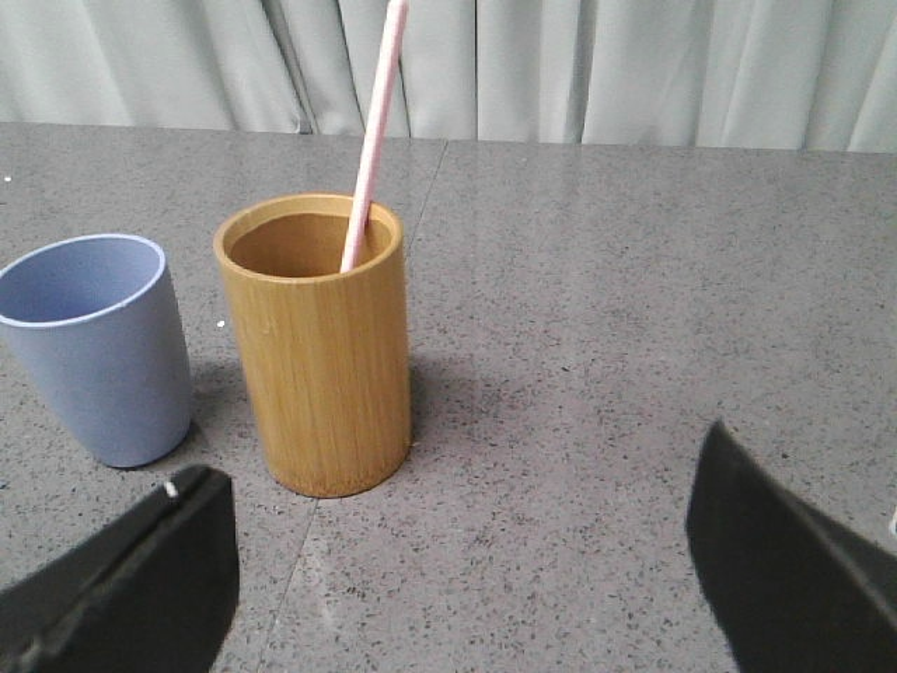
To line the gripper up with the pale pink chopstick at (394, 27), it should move three centimetres left and eight centimetres up.
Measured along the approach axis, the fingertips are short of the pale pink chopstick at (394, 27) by twenty-two centimetres.
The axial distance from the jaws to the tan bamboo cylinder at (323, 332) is seventeen centimetres.
